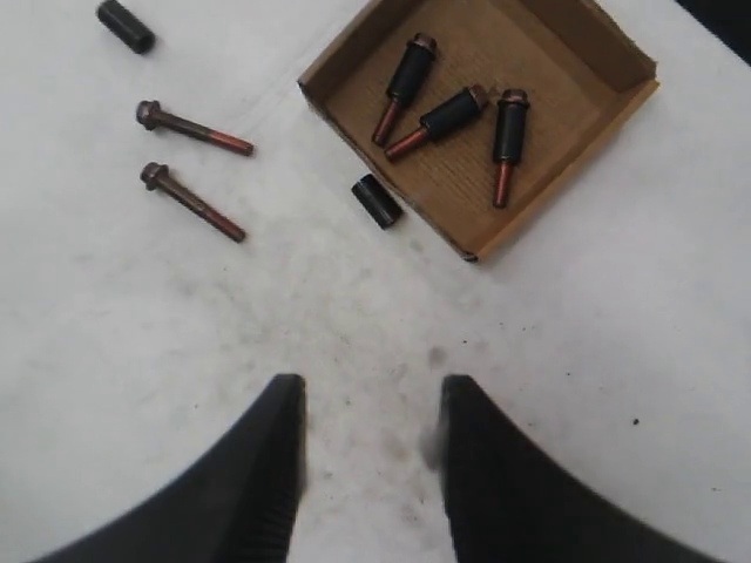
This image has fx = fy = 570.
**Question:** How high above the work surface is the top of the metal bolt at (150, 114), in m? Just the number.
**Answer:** 0.016

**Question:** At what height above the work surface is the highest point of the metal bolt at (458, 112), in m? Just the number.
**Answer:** 0.019

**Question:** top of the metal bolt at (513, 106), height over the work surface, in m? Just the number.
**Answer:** 0.020

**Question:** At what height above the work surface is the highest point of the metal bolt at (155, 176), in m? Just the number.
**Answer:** 0.015

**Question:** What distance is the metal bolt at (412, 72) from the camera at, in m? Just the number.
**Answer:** 0.361

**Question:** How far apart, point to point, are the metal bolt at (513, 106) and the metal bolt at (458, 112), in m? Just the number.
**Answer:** 0.034

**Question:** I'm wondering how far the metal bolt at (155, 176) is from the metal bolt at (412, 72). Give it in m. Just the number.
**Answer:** 0.175

